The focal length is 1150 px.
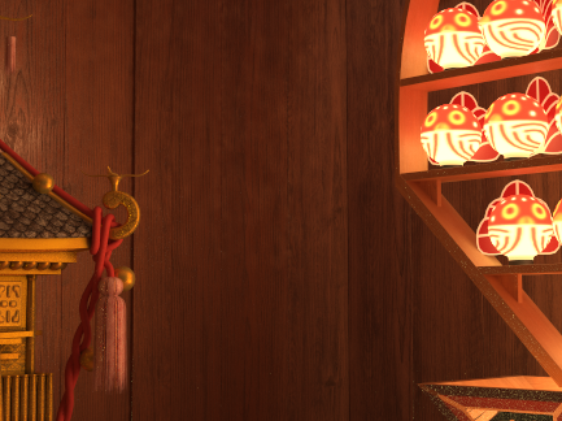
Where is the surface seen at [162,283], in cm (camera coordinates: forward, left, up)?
(313, 32, -20)

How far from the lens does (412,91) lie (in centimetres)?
268

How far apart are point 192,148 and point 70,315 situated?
0.60 m

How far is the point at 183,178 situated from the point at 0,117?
0.57 meters

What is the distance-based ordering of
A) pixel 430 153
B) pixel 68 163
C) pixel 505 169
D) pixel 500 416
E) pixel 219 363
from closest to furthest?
pixel 500 416, pixel 505 169, pixel 430 153, pixel 68 163, pixel 219 363

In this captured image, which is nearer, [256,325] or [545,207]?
[545,207]

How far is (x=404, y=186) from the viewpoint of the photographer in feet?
8.61

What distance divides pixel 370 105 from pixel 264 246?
58cm

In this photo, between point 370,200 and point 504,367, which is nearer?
point 504,367

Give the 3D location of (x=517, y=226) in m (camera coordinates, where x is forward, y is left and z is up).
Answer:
(2.38, -0.50, -0.03)

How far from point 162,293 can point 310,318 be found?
1.85ft

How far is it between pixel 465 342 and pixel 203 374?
0.75m

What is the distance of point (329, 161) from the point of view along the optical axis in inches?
142

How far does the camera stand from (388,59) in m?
3.54

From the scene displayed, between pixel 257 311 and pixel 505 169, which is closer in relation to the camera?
pixel 505 169

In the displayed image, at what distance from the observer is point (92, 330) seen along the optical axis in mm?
2985

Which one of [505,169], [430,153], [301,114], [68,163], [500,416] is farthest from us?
[301,114]

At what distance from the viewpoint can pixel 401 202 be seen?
3.47m

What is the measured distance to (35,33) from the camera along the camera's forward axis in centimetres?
293

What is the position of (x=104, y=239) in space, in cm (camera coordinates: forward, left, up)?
(235, 35, -6)

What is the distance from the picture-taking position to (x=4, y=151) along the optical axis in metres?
2.40

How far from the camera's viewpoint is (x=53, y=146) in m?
2.94

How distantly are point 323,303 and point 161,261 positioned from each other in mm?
629
